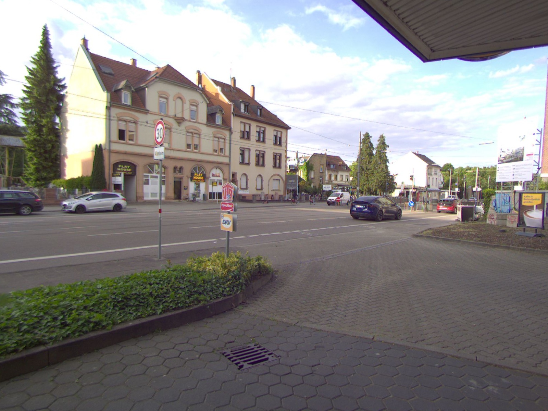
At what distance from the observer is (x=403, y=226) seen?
58.8 ft

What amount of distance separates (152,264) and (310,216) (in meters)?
15.6

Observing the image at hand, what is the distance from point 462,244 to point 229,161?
36.7 meters

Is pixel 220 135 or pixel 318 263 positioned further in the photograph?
pixel 220 135

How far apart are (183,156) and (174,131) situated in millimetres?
2854

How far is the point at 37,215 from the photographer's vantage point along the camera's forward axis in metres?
19.3

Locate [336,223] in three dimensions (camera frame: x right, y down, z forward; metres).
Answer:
(3.50, 0.96, 18.99)

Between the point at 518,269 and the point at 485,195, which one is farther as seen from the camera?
the point at 485,195

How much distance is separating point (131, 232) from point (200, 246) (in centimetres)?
418

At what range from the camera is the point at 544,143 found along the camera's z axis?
3309 cm

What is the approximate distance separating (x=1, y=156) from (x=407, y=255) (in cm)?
7577

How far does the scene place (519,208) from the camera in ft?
41.1

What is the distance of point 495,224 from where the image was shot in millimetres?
16255

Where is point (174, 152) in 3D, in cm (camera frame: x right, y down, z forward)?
(-1130, -581, 3829)

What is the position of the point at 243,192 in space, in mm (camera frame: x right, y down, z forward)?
(-4254, -1736, 47001)

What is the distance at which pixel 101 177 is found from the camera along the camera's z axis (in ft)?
105

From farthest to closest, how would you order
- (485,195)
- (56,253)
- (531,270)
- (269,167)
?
1. (269,167)
2. (485,195)
3. (56,253)
4. (531,270)

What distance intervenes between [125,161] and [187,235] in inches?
993

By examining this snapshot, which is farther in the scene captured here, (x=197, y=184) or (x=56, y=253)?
(x=197, y=184)

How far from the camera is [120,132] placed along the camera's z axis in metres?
38.4

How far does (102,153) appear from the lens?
106 ft

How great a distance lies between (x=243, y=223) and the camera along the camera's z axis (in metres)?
17.2

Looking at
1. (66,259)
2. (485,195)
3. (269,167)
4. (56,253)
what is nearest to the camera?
(66,259)
